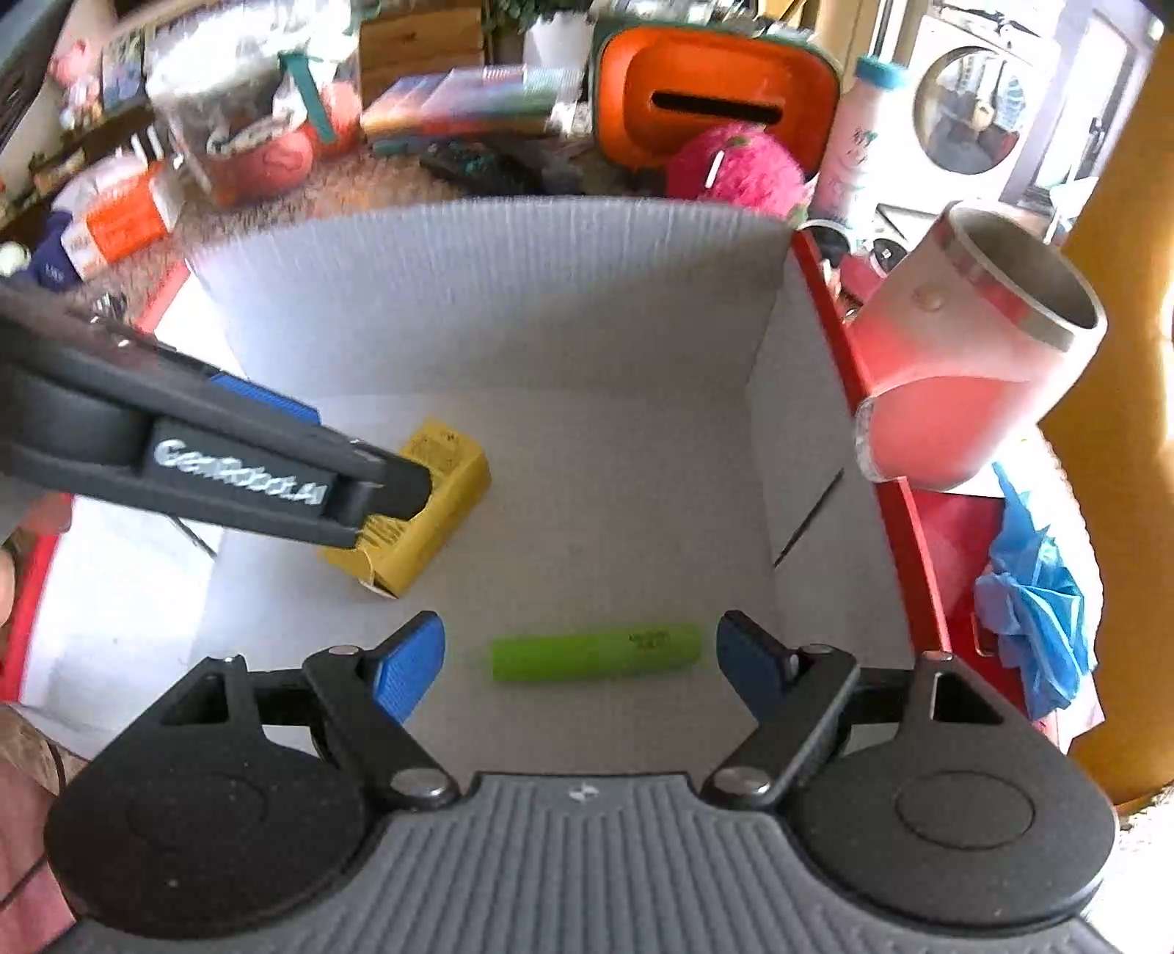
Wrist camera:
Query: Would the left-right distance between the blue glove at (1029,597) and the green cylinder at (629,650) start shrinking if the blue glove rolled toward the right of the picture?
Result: No.
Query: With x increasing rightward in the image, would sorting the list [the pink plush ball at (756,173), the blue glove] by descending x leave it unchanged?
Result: No.
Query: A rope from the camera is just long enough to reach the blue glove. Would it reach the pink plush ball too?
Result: No.
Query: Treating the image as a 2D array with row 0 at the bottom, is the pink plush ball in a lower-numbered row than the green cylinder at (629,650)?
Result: No.
